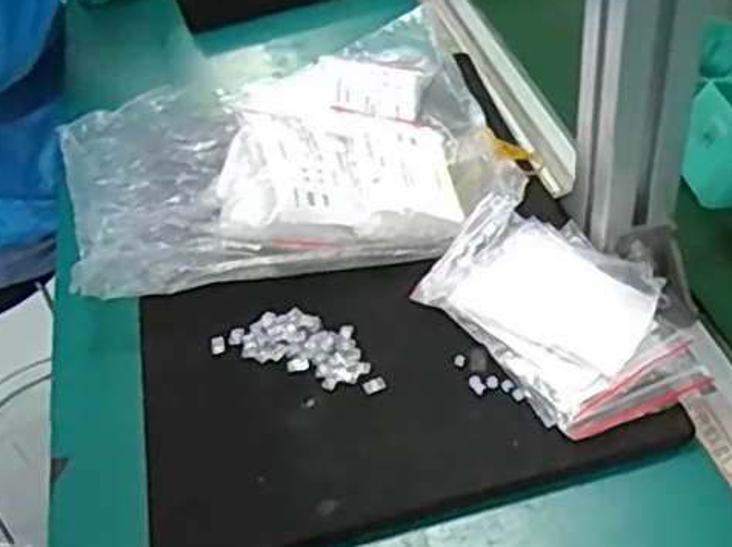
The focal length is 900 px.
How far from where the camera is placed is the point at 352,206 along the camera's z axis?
507 mm

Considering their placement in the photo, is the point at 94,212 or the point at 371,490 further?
the point at 94,212

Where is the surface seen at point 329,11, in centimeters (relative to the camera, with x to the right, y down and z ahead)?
(-3.1, -22.6, 77.2)

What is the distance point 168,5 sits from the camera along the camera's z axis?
2.673 feet

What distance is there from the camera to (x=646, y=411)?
1.358 ft

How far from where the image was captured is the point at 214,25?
0.781 m

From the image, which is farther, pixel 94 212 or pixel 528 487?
pixel 94 212

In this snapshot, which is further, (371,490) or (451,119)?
(451,119)

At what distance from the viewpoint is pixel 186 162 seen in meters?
0.574

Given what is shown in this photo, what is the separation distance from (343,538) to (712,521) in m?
0.159

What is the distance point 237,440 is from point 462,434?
4.31 inches

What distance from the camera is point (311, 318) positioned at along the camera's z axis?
1.586ft

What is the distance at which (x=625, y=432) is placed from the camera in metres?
0.410

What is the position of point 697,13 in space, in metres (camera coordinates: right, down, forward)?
(0.147, -0.116, 0.396)

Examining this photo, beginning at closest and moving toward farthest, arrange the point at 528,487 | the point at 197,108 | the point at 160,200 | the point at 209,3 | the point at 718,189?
the point at 528,487, the point at 718,189, the point at 160,200, the point at 197,108, the point at 209,3

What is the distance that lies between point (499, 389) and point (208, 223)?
0.206m

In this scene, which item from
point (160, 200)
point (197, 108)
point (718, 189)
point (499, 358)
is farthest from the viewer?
point (197, 108)

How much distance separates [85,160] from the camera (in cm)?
63.2

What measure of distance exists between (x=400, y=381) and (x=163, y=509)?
5.00 inches

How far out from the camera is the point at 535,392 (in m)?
0.425

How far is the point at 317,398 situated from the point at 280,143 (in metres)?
0.155

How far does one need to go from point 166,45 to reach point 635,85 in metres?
0.489

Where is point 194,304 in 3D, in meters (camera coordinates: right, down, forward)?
(-0.093, 0.017, 0.493)
